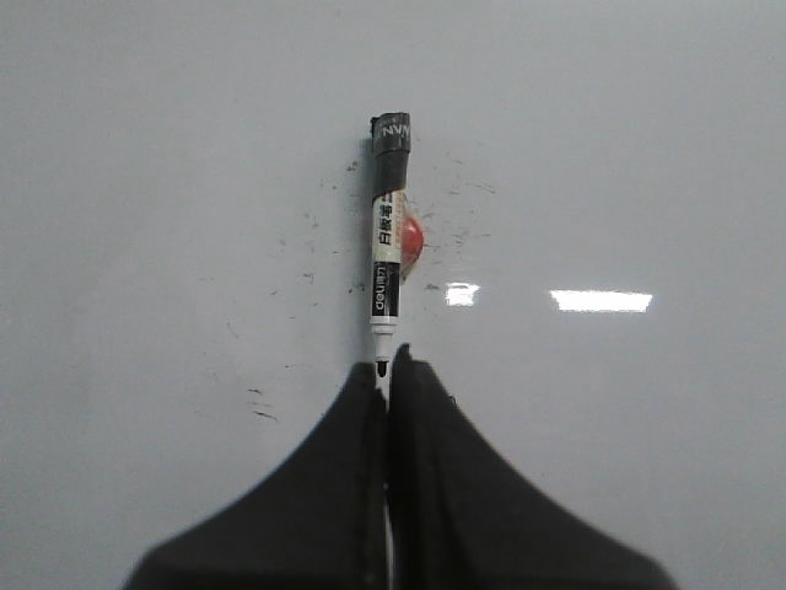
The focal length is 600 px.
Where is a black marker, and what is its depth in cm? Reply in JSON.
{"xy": [391, 125], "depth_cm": 31.6}
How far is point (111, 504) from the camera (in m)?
0.327
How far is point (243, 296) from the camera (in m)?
0.336
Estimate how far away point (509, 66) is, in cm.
35.1
